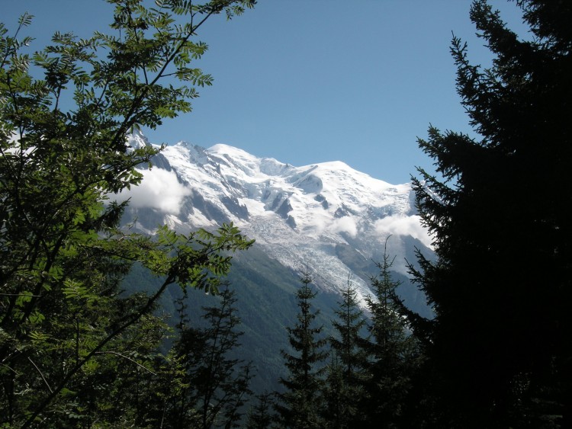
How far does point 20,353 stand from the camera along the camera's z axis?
9.21 ft

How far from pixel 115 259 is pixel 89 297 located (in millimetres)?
542

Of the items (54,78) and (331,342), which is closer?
(54,78)

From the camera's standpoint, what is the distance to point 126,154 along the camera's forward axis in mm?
3283

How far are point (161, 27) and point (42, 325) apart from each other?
3.26m

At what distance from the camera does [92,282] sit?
5.80m

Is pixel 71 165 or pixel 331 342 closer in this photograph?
pixel 71 165

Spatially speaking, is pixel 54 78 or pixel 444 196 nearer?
pixel 54 78

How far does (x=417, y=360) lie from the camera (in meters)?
13.1

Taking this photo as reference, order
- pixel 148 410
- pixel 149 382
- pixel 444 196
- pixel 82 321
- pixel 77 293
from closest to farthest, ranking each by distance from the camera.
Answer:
1. pixel 77 293
2. pixel 82 321
3. pixel 444 196
4. pixel 149 382
5. pixel 148 410

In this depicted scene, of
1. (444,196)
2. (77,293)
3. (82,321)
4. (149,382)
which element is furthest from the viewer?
(149,382)

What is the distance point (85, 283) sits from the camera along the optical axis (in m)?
5.53

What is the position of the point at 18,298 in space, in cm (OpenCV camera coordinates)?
(-232, 73, 303)

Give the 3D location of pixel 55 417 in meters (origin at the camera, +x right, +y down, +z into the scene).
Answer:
(-2.57, 2.27, 3.89)

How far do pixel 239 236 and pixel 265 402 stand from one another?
95.5 ft

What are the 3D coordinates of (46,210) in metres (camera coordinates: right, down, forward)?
(-2.01, -0.03, 2.93)

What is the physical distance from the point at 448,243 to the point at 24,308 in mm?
9013

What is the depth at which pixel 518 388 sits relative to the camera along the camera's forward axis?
24.2 ft

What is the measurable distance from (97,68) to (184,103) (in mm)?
846

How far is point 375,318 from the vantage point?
15.5m

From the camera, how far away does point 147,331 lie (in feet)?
36.4

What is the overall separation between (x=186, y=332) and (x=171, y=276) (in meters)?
23.4

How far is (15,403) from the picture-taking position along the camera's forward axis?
3426mm
